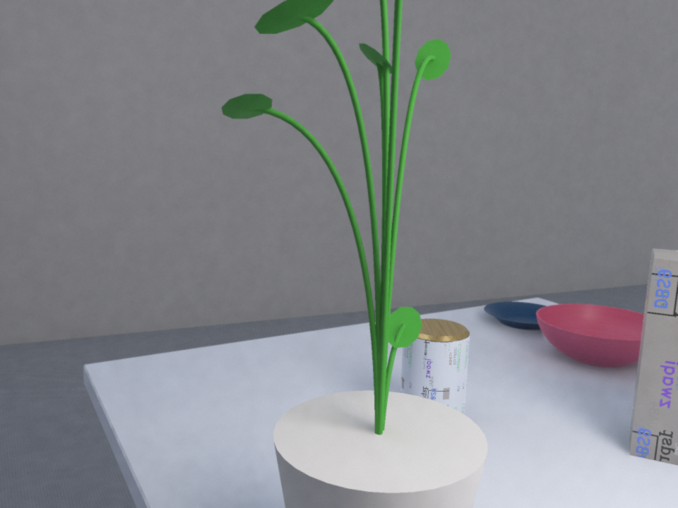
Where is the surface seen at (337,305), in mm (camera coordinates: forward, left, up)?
(4010, 7, -333)

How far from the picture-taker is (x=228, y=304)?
371.5cm

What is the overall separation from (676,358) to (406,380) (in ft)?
0.895

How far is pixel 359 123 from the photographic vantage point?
363 millimetres

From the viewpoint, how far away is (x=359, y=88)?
12.463 ft

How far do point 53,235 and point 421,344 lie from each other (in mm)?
3056

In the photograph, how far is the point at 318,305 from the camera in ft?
12.978

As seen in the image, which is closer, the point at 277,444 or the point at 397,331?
the point at 277,444

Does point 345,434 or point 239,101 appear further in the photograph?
point 345,434

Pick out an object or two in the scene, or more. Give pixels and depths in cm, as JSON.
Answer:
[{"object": "bowl", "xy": [594, 326], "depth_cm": 100.2}]

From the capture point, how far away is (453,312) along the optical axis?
115.6 cm

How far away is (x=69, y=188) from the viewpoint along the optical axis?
3.253 metres

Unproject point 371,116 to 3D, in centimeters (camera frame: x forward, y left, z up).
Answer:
(386.2, -20.1, 86.4)

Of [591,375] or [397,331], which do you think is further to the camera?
[591,375]

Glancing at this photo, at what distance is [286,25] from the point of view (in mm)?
353

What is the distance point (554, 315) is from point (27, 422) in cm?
218.1

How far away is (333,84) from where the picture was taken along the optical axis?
146.73 inches

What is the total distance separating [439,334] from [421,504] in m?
0.335
